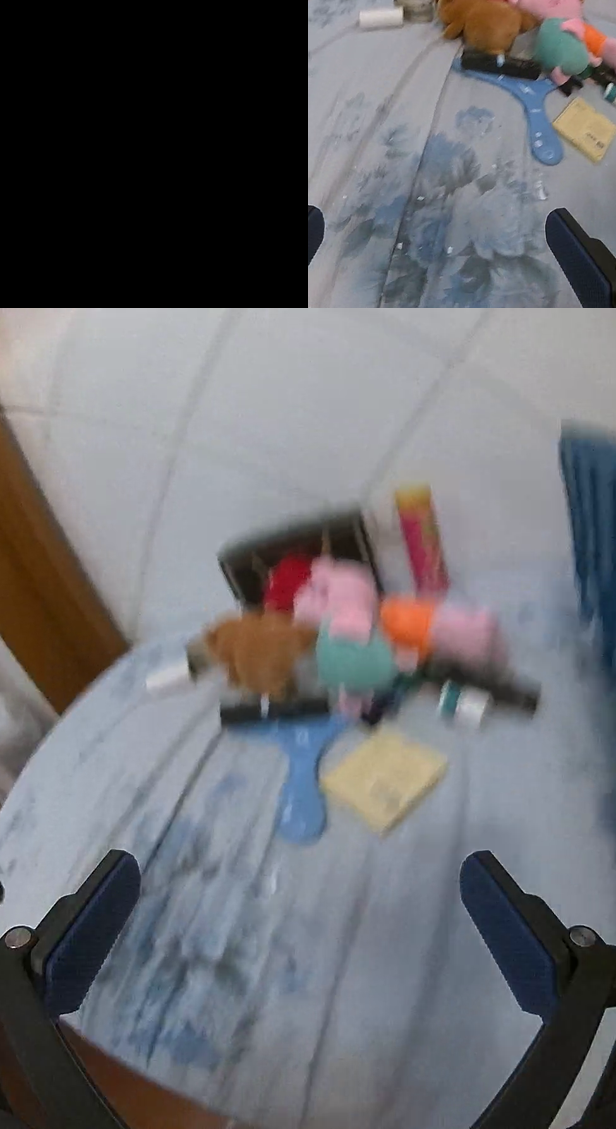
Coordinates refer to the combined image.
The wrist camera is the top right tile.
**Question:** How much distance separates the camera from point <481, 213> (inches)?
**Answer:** Around 13.0in

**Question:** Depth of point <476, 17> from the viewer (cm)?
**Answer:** Around 46.4cm

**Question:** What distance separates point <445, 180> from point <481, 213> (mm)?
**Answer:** Around 64mm

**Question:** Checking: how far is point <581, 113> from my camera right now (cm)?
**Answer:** Around 43.8cm

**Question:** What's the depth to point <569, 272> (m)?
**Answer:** Around 0.090m

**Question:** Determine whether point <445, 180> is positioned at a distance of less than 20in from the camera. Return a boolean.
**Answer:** True

